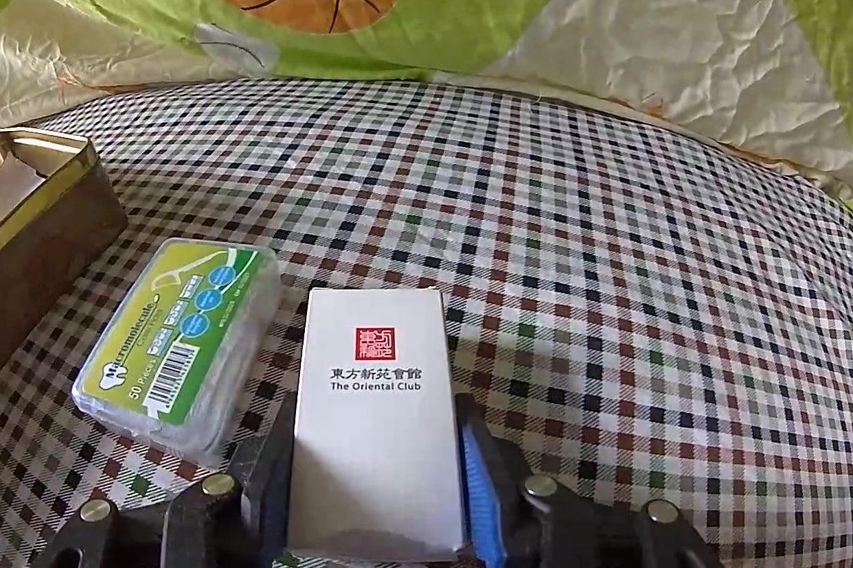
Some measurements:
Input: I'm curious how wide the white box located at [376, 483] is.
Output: Approx. 3.9 cm
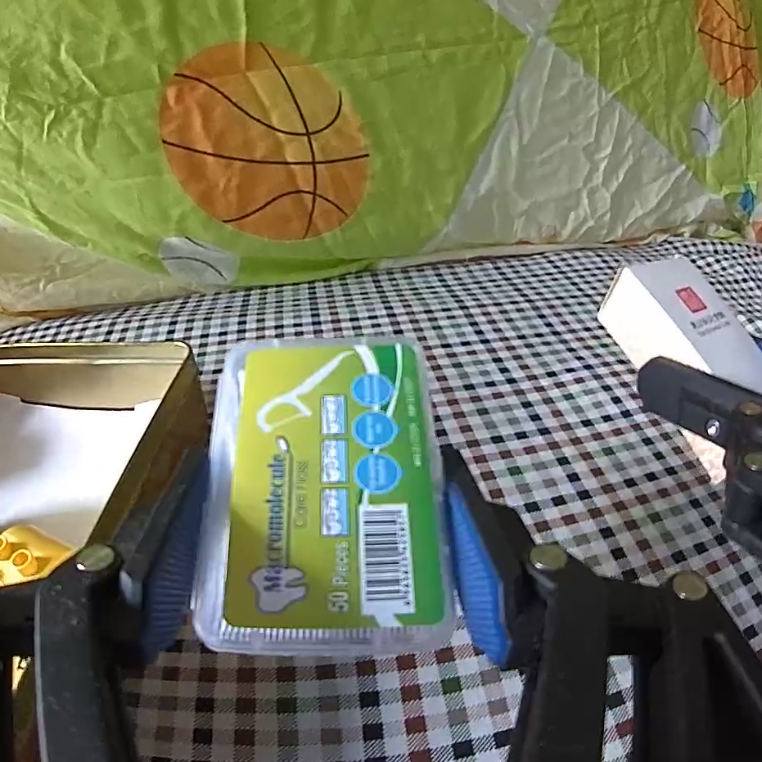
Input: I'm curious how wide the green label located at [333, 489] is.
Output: Approx. 4.3 cm
